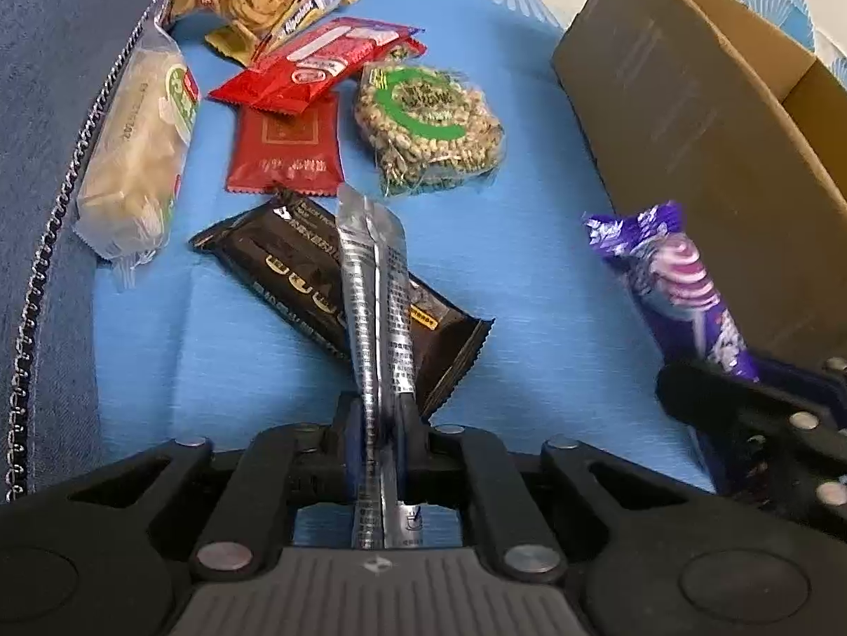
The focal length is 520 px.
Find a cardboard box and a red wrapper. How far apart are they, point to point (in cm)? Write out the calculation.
Cardboard box: at (705, 109), depth ≈ 23.1 cm
Red wrapper: at (296, 153), depth ≈ 25.2 cm
Gap in the image plane ≈ 21.9 cm
Depth gap = 25.2 - 23.1 = 2.1 cm
Total distance = √(gap in the image plane² + depth gap²) = √(21.9² + 2.1²) = 22.0 cm
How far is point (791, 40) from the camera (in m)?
0.347
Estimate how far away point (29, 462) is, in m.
0.114
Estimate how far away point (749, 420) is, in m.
0.102
